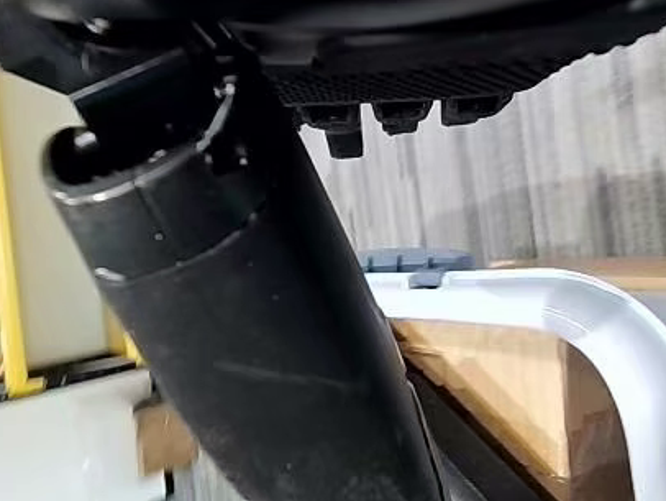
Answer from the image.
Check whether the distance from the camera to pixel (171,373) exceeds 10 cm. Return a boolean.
false
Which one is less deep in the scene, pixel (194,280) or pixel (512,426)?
pixel (194,280)
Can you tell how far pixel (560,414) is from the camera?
29.7 cm
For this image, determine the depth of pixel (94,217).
5.9 cm
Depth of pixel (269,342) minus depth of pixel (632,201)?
-53.9 cm
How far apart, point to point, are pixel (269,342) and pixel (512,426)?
30.3 cm
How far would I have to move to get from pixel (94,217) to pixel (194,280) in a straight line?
1.4 cm
